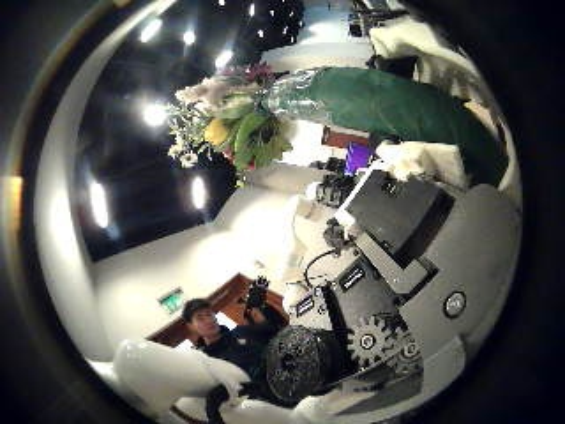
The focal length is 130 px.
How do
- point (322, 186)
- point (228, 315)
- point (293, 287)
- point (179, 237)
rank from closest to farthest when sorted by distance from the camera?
point (322, 186)
point (293, 287)
point (228, 315)
point (179, 237)

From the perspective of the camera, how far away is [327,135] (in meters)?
3.743

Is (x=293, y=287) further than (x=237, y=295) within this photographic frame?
No

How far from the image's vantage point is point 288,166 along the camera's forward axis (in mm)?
2759

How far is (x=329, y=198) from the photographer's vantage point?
0.328 m

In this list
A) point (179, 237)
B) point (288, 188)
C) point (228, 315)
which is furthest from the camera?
point (288, 188)

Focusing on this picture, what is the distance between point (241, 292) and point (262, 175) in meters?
2.456

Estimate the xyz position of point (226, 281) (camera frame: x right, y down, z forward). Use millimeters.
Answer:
(-697, 989, 1611)

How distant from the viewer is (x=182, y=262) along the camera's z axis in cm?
163.3

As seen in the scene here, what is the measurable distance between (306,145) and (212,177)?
3027mm

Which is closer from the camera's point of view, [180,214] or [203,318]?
[203,318]

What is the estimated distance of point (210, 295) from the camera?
1.343 meters

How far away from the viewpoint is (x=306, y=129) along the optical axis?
12.997 feet

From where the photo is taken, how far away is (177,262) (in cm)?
158.3

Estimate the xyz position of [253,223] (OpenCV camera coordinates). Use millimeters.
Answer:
(-506, 296, 2686)

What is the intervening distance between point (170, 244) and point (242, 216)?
154.2 cm

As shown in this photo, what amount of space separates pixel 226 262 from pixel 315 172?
2291 mm

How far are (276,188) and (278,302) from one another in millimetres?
2283

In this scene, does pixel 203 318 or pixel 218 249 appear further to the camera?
pixel 218 249

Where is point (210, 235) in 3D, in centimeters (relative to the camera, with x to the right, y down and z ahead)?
(-133.4, 53.4, 246.0)

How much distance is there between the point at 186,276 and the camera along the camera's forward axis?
4.761 ft

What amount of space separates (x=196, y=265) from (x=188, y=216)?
4.027 ft

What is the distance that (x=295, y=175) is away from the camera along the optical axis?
2742 millimetres
